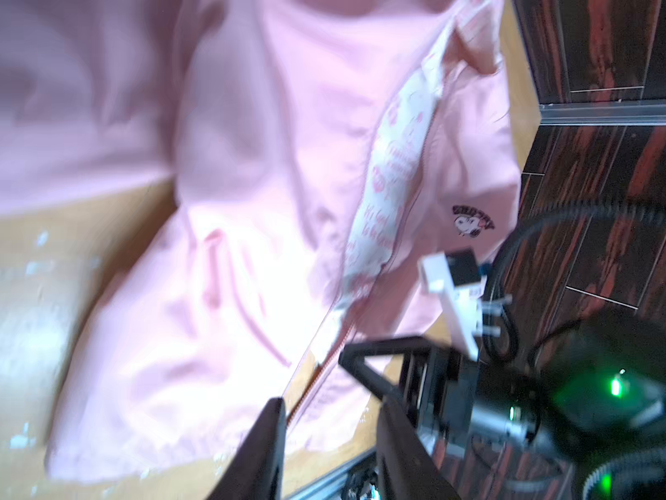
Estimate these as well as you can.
| 3D distance between pixel [487, 352] and pixel [428, 159] (metres) | 0.226 |
| farther from camera (pixel [530, 300] vs pixel [428, 159]) | pixel [530, 300] |
| closer one (pixel [479, 96], pixel [610, 78]) | pixel [479, 96] |
| farther target (pixel [487, 352], pixel [382, 208]) | pixel [382, 208] |
| estimated depth of pixel [363, 404] (metres) | 0.403 |
